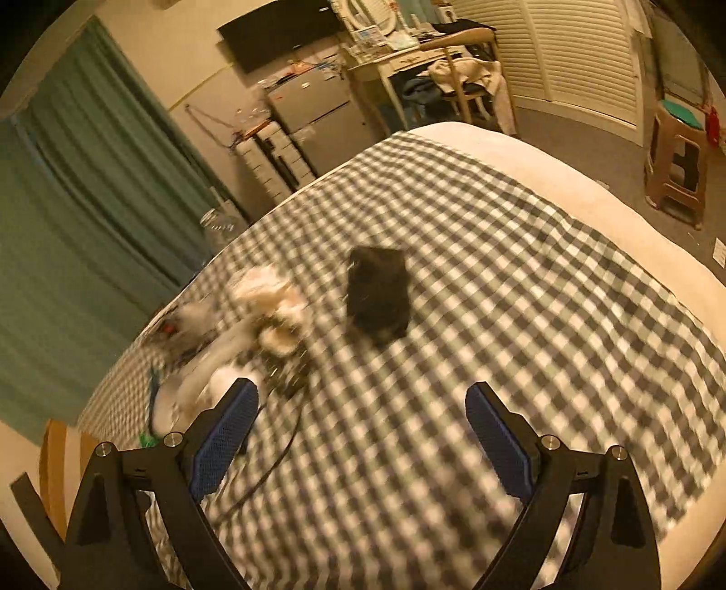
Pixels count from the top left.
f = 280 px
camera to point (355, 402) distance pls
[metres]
0.199 m.

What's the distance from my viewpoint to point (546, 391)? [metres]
0.141 m.

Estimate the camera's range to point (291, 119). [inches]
48.1 in.

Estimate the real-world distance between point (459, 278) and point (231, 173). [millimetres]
1876 mm.

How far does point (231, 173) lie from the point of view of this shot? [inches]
62.3 in.

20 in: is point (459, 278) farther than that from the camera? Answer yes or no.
No.

